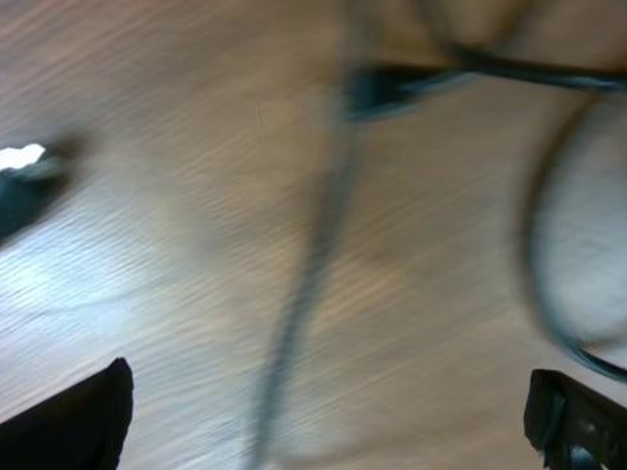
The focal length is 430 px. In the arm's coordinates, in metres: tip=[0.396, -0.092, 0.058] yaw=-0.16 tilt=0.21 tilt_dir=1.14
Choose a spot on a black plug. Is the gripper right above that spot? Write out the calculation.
Black plug: pixel (24, 178)
Spot straight below the gripper: (326, 284)
Gap right in the image ≈ -0.106 m
Gap up in the image ≈ 0.041 m
Image right, in the arm's axes = (cos(yaw), sin(yaw)) = (cos(-0.16), sin(-0.16)) = (0.987, -0.159)
Image up, in the arm's axes = (-sin(yaw), cos(yaw)) = (0.159, 0.987)
Move = gap right × image right + gap up × image up = -0.106 × (0.987, -0.159) + 0.041 × (0.159, 0.987) = (-0.098, 0.057) m
Goal = tip + move = (0.396, -0.092) + (-0.098, 0.057) = (0.298, -0.035) m
Distance to move = √((-0.098)² + 0.057²) = 0.113 m
Lined up (within 0.02 m)? 0.113 ≥ 0.02, so no
